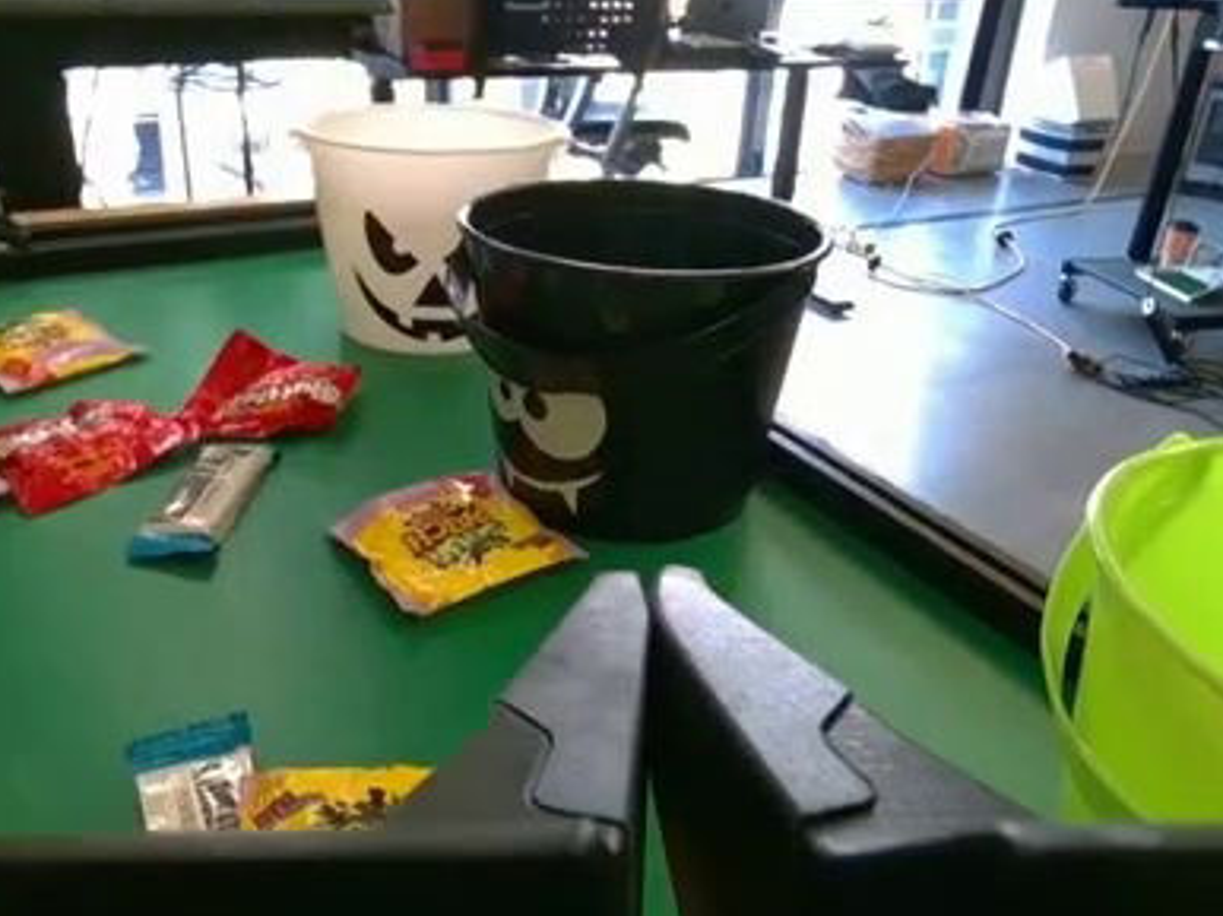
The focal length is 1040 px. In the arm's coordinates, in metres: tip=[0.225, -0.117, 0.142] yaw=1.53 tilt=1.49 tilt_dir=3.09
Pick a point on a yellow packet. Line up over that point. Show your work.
Yellow packet: pixel (302, 800)
Going straight down, the gripper lands: below the image
Offset right in the image: about -0.069 m
Offset up in the image: about 0.113 m
Image right, in the arm's axes = (cos(yaw), sin(yaw)) = (cos(1.53), sin(1.53)) = (0.041, 0.999)
Image up, in the arm's axes = (-sin(yaw), cos(yaw)) = (-0.999, 0.041)
Move = offset right * image right + offset up * image up = -0.069 * (0.041, 0.999) + 0.113 * (-0.999, 0.041) = (-0.116, -0.064) m
Goal = tip + move = (0.225, -0.117) + (-0.116, -0.064) = (0.109, -0.181) m
Length of the move = sqrt((-0.116)^2 + (-0.064)^2) = 0.132 m
Lined up before moving (within 0.02 m)? 0.132 >= 0.02, so no
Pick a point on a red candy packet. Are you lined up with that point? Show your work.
Red candy packet: pixel (267, 394)
Going straight down, the gripper lands: below the image
Offset right in the image: about -0.141 m
Offset up in the image: about 0.366 m
Image right, in the arm's axes = (cos(yaw), sin(yaw)) = (cos(1.53), sin(1.53)) = (0.041, 0.999)
Image up, in the arm's axes = (-sin(yaw), cos(yaw)) = (-0.999, 0.041)
Move = offset right * image right + offset up * image up = -0.141 * (0.041, 0.999) + 0.366 * (-0.999, 0.041) = (-0.371, -0.126) m
Goal = tip + move = (0.225, -0.117) + (-0.371, -0.126) = (-0.146, -0.243) m
Length of the move = sqrt((-0.371)^2 + (-0.126)^2) = 0.392 m
Lined up (within 0.02 m)? 0.392 >= 0.02, so no
